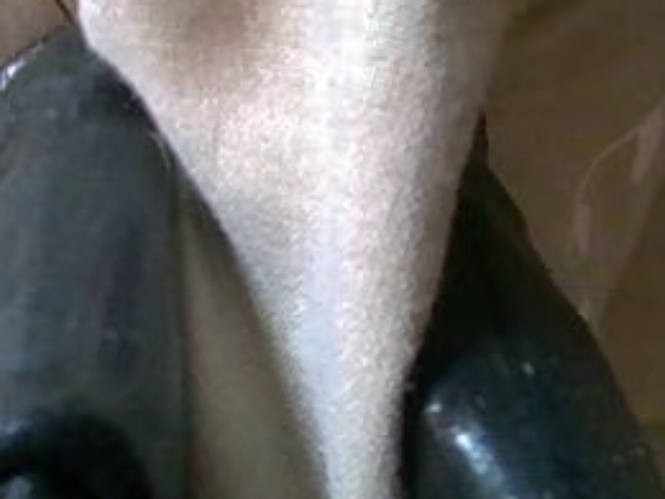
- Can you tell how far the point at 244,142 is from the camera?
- Close to 0.062 metres.
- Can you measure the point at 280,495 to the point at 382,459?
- Close to 0.007 metres.
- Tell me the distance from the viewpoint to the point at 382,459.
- Looks like 0.057 metres.
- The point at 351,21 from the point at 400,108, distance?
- 0.006 metres
